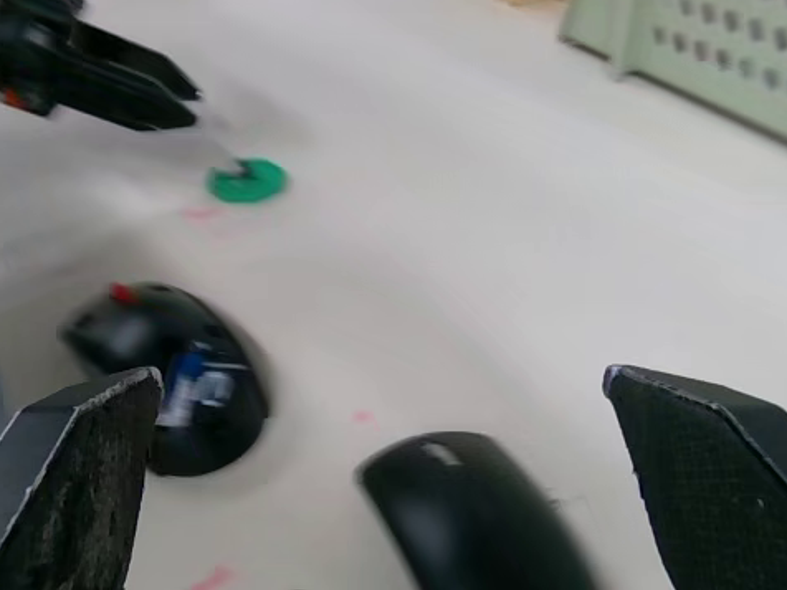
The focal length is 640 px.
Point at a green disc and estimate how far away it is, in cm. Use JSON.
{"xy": [263, 179], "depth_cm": 38.4}
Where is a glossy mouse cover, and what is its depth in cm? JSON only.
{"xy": [495, 562], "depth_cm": 19.1}
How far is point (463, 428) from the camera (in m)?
0.254
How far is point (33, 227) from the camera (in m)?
0.365
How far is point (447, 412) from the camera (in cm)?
26.1
